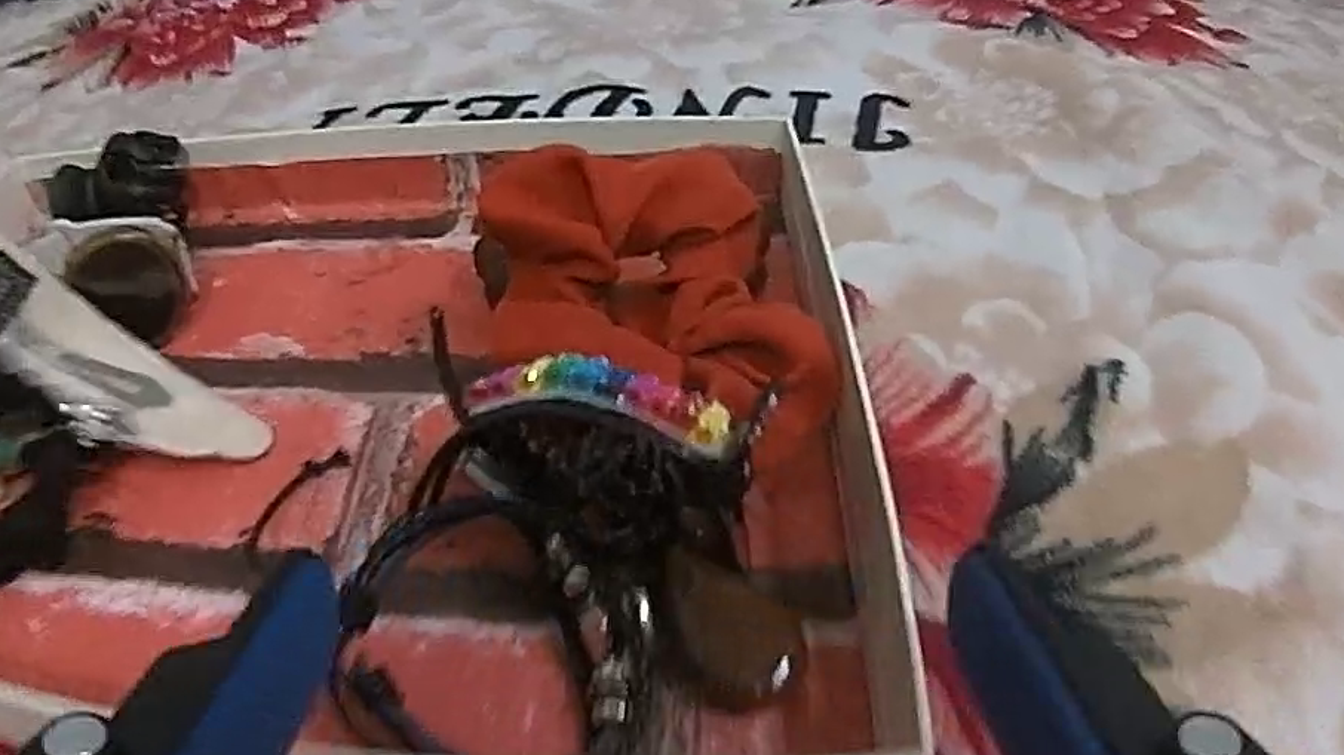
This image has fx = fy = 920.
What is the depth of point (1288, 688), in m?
0.16
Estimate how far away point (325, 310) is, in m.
0.29
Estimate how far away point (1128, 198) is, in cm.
31.9
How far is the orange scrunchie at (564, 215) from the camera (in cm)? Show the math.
Actual size: about 9.5 cm
Opposite edges: (480, 205), (829, 340)
Apparent size = sqrt((829 - 480)^2 + (340 - 205)^2) = 374 px
Depth = focal length * actual size / apparent size = 920 * 9.5 / 374 = 23.4 cm
